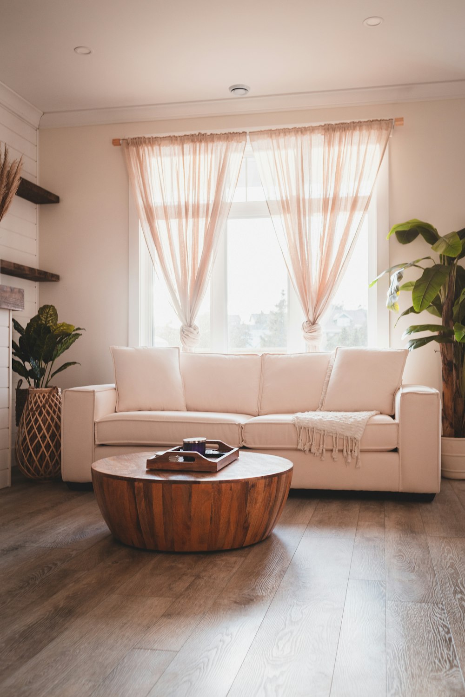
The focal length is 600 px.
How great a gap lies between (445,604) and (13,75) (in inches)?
164

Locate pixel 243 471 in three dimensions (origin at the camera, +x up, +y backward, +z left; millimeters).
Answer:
(-515, -2498, -47)

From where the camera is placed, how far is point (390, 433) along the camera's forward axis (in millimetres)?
3350

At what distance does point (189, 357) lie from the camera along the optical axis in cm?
429

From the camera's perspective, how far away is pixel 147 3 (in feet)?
10.9

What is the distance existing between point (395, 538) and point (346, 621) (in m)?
0.93

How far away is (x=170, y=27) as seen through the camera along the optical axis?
11.8ft

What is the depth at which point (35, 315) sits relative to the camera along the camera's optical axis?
4652mm

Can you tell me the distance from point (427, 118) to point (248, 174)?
1.39m

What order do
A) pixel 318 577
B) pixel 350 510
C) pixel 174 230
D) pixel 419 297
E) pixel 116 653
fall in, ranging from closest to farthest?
pixel 116 653 < pixel 318 577 < pixel 350 510 < pixel 419 297 < pixel 174 230

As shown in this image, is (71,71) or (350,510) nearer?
(350,510)

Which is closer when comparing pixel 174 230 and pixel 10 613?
pixel 10 613

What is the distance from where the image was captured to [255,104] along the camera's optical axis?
462 centimetres

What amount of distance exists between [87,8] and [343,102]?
6.62ft

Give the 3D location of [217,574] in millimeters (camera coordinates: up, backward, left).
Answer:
(-807, -2137, 52)

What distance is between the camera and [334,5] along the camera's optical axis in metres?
3.36

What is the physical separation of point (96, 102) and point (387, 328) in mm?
2838

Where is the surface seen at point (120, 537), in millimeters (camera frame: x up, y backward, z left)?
(-783, -2482, 465)

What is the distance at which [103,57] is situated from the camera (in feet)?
12.9

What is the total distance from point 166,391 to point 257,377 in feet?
2.06

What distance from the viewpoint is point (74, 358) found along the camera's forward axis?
4891 mm

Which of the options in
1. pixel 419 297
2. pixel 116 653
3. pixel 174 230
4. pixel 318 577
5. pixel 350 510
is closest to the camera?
pixel 116 653

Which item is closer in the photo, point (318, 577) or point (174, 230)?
point (318, 577)
